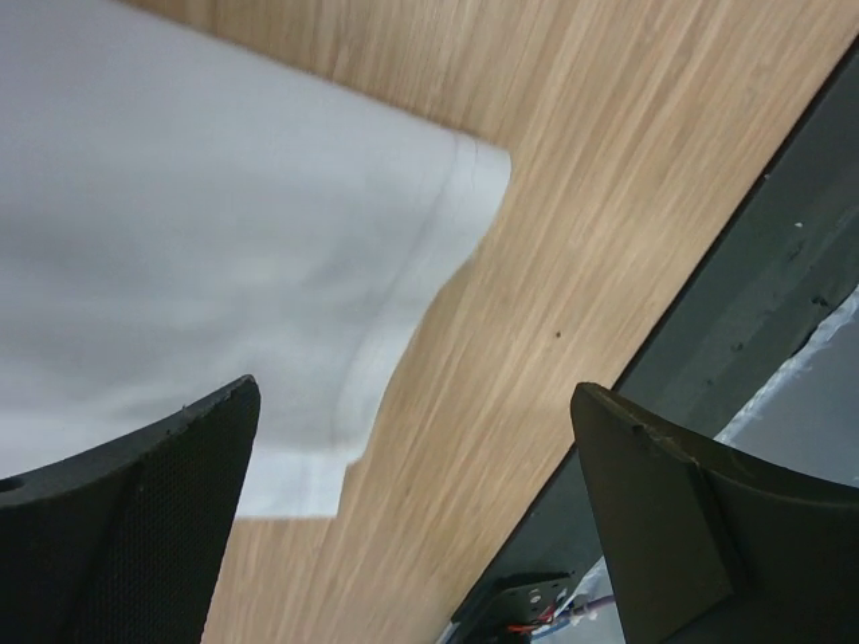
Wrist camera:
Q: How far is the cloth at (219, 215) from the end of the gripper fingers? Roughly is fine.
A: 7 centimetres
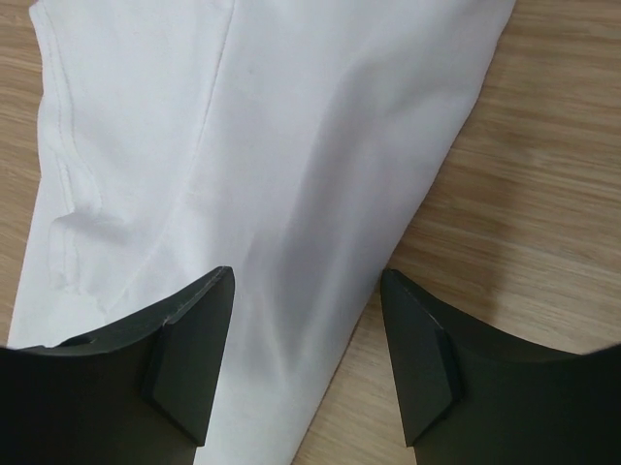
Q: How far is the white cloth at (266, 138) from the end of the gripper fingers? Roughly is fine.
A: 6 centimetres
